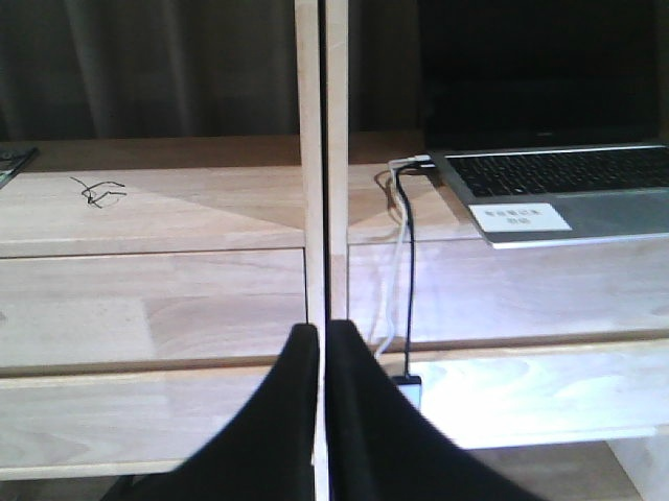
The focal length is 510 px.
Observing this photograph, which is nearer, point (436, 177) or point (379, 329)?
point (379, 329)

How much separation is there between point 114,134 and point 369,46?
42.0 centimetres

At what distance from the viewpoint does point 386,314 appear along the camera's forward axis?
557mm

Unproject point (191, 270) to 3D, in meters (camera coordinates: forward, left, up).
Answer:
(0.516, 0.131, -0.042)

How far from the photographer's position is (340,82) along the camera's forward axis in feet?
1.45

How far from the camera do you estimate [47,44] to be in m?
0.77

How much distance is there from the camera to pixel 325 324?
1.844ft

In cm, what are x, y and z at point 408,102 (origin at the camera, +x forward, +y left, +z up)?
(82.9, -13.5, 20.2)

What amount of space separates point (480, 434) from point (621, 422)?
178 mm

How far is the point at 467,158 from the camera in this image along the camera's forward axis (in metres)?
0.63

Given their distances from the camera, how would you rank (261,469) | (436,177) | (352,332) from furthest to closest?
(436,177)
(352,332)
(261,469)

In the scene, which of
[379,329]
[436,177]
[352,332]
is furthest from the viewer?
[436,177]

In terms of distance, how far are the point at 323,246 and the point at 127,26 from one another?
0.49 metres

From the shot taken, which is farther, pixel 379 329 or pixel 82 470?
pixel 82 470

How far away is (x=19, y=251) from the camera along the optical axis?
49.6 cm

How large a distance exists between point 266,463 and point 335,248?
45.2 centimetres

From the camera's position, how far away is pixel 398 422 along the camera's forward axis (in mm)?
76

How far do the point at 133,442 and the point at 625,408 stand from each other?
0.60m

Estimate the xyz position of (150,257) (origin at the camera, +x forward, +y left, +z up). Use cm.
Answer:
(50.6, 16.9, -2.8)

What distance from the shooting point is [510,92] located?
65.9cm

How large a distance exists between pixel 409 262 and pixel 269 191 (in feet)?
0.58

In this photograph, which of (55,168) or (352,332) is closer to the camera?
(352,332)

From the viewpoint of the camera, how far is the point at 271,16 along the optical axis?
0.77 m
